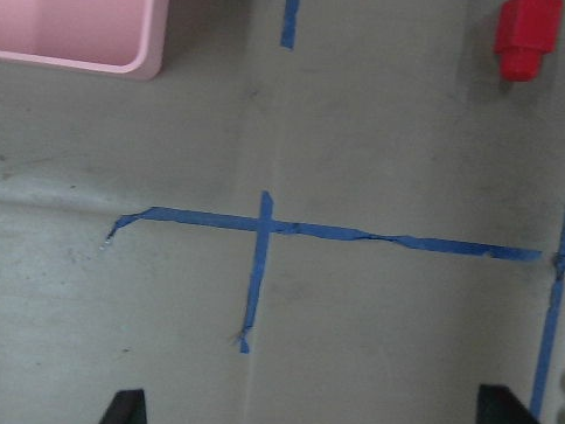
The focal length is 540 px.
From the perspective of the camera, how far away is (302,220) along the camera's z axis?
1.375 ft

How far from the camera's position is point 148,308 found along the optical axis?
41.9cm

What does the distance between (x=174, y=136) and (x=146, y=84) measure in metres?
0.043

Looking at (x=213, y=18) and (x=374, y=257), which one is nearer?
(x=213, y=18)

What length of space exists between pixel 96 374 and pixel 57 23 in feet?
0.874

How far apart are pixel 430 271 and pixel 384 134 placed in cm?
11.3

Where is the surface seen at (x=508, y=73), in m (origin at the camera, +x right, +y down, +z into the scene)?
(0.165, -0.102, 0.399)

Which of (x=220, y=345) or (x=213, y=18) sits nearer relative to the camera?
(x=213, y=18)

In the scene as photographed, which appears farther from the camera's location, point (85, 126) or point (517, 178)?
point (517, 178)

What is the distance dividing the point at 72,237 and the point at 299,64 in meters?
0.215

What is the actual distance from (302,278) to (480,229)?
144mm

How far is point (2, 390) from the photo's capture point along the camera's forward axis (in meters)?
0.419

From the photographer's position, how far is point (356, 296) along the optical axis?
429 millimetres

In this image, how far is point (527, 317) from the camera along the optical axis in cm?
44.0

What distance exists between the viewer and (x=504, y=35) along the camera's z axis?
397mm

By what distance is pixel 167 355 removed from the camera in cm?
42.4

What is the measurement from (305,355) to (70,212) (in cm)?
21.3

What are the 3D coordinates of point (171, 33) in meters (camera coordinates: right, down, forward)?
(-0.082, -0.132, 0.398)

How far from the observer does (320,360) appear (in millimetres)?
432

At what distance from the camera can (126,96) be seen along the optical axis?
15.77 inches

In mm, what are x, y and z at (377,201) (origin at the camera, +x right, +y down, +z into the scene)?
(73, -8, 421)
